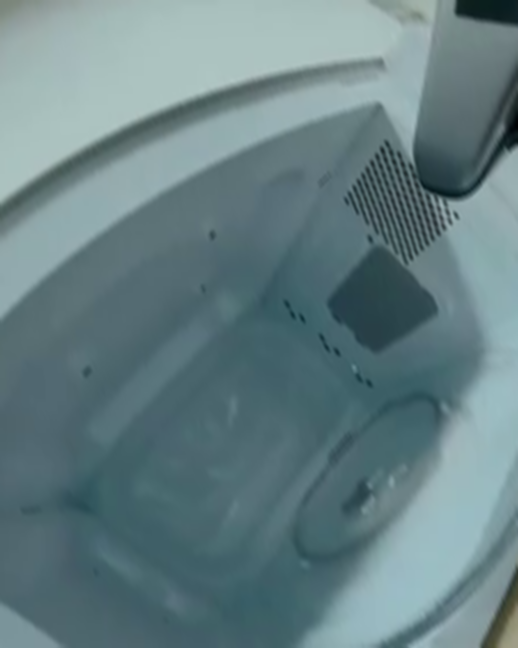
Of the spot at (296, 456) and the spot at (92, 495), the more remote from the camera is the spot at (296, 456).
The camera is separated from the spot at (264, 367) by 0.384 metres.
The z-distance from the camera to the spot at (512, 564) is 0.093 metres.
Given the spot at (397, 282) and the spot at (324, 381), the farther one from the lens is the spot at (324, 381).
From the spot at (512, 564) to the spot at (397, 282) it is 0.216 metres.
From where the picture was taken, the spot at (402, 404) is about 0.307 metres away.
